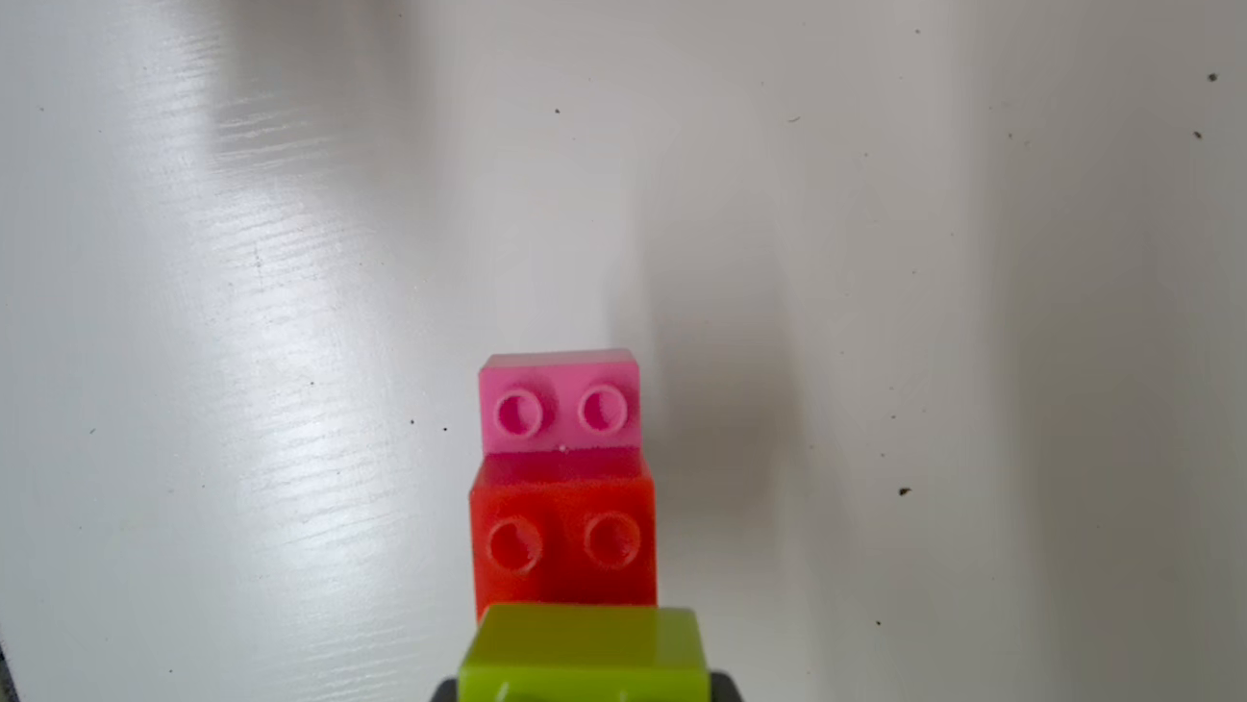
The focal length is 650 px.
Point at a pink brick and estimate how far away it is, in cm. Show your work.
Pixel: (561, 400)
Endpoints: (481, 404), (639, 397)
Span in pixels = sqrt((639 - 481)^2 + (404 - 397)^2) = 158 px
True span: about 2.7 cm
Depth = focal length * true span / span in pixels = 650 * 2.7 / 158 = 11.1 cm
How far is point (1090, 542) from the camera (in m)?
0.24
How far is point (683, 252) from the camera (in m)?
0.22
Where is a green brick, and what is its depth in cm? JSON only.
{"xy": [581, 685], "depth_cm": 7.7}
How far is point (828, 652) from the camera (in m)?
0.24
